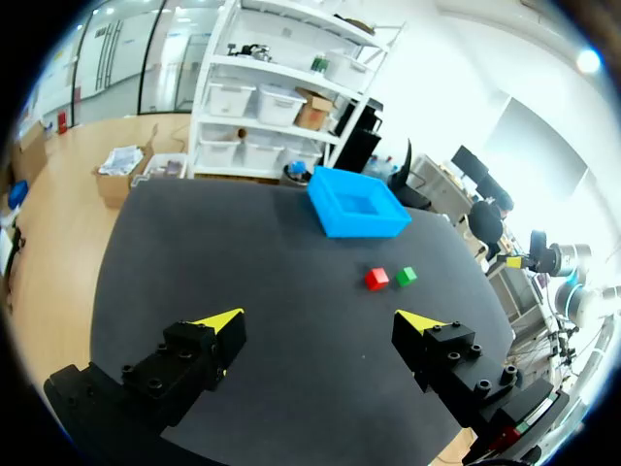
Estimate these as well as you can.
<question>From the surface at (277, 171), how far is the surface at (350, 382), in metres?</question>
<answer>1.557 metres</answer>
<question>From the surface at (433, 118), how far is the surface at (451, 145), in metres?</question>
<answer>0.679 metres</answer>
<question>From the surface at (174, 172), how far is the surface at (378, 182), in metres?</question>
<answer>1.374 metres</answer>
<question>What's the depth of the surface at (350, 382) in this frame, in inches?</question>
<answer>9.4 inches</answer>
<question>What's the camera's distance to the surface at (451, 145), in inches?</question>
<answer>95.5 inches</answer>
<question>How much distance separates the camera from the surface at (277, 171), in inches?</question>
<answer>61.3 inches</answer>
